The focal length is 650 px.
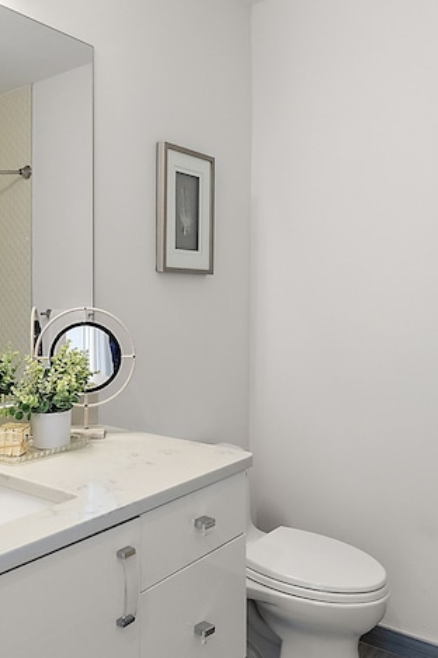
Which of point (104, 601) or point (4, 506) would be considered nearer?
point (104, 601)

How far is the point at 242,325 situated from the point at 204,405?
1.27ft

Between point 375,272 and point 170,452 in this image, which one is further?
point 375,272

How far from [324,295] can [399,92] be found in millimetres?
748

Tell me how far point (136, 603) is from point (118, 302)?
38.4 inches

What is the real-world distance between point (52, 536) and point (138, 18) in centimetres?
161

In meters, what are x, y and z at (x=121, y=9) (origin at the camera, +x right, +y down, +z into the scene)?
(-0.30, -0.97, 1.93)

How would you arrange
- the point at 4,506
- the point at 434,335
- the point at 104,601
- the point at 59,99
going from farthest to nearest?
the point at 434,335 > the point at 59,99 > the point at 4,506 > the point at 104,601

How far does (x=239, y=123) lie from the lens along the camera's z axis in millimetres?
2482

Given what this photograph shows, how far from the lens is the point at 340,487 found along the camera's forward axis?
7.85 ft

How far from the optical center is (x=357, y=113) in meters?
2.30

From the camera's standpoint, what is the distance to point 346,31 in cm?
231

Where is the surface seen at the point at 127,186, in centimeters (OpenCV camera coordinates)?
(-29, -44, 199)

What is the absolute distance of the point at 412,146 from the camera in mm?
2191

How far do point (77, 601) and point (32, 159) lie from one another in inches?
44.1

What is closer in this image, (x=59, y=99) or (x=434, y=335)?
(x=59, y=99)

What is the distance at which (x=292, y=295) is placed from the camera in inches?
97.7

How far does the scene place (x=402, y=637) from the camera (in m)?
2.28

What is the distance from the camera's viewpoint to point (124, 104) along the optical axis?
1.96 meters

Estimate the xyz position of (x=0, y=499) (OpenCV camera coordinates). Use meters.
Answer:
(-0.46, 0.36, 1.38)

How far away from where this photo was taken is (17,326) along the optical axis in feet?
5.51

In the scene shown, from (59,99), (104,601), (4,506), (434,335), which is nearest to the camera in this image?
(104,601)

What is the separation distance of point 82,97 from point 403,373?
53.8 inches
